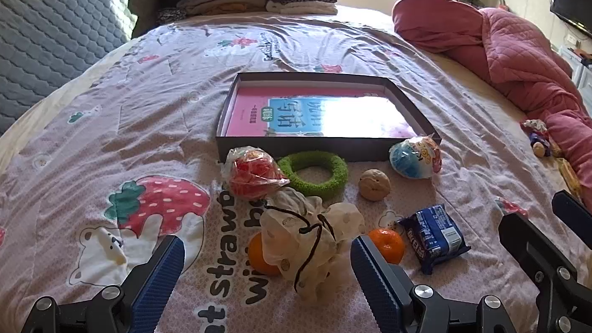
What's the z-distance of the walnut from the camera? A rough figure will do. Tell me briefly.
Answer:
The estimated depth of the walnut from the camera is 0.25 metres.
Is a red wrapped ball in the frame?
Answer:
Yes
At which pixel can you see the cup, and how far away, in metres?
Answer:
I can't find the cup in this picture.
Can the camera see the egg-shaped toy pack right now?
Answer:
Yes
